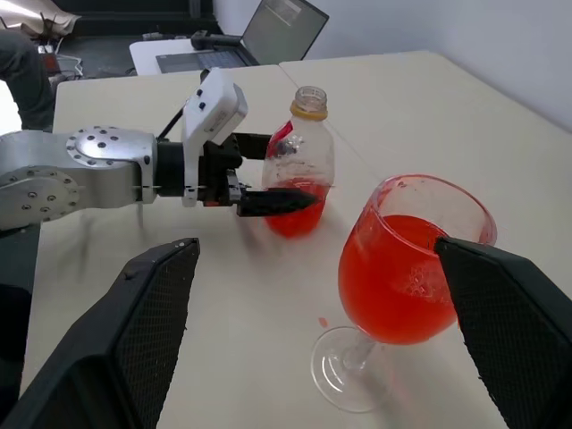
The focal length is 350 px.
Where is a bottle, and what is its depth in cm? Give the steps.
Location: (298, 161)
Edges: (264, 162), (333, 162)
Size in the image = 333 - 264 = 69 px
Real size: about 6.4 cm
Distance = focal length * real size / size in the image = 350 * 6.4 / 69 = 32.5 cm
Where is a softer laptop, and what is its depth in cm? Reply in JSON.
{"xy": [282, 30], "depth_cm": 93.3}
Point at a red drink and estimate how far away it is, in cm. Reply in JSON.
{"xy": [297, 223], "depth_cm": 35.1}
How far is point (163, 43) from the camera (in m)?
1.082
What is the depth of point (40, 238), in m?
0.338
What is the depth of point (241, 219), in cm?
37.8
